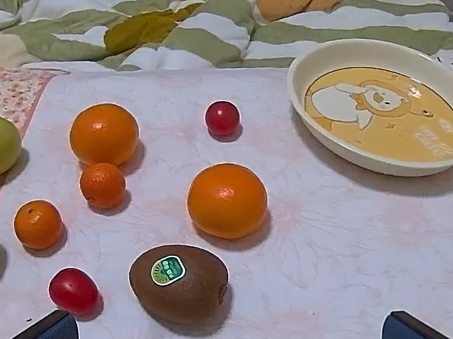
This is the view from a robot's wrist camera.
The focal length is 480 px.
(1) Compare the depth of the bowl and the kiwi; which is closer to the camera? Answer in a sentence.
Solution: The kiwi is nearer.
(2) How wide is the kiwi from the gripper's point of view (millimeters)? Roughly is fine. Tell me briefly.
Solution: Around 63 millimetres across.
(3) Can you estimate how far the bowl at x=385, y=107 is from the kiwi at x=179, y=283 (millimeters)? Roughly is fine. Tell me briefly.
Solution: Just about 293 millimetres.
